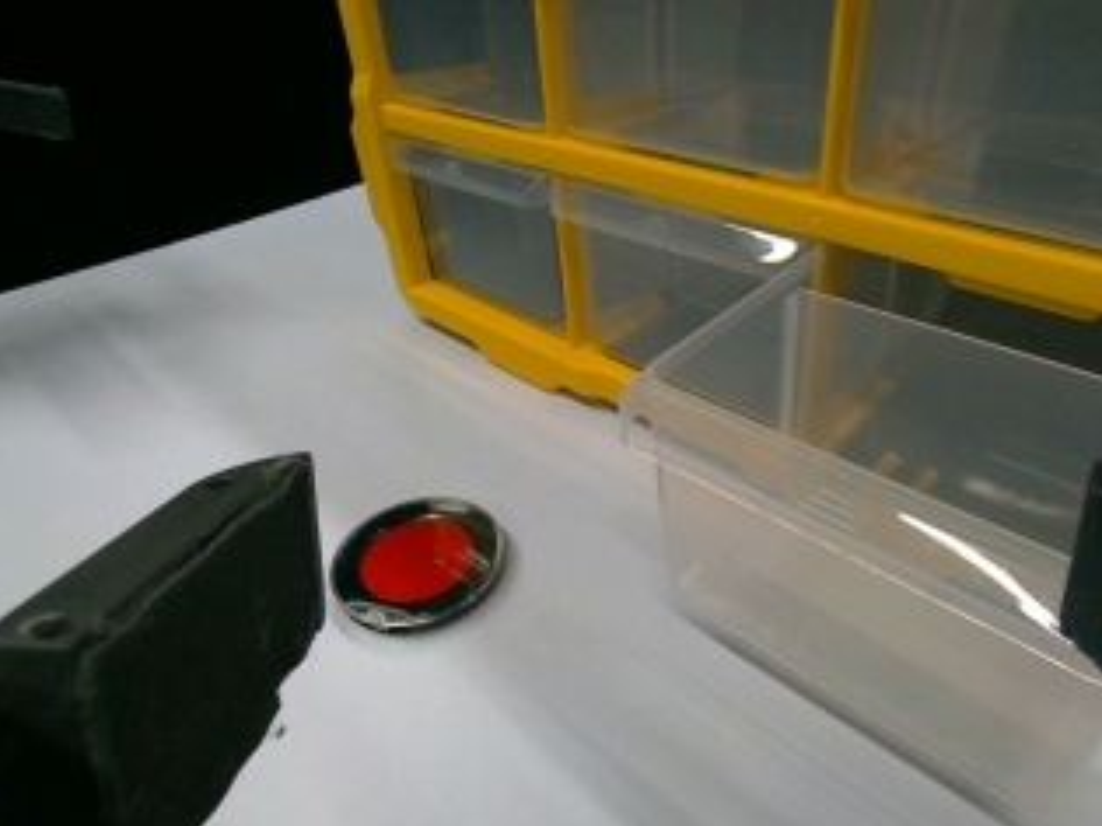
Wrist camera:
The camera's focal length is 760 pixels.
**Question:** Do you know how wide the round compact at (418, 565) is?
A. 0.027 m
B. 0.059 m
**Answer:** B

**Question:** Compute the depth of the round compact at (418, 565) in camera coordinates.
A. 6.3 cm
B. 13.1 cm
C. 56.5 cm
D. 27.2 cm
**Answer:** D

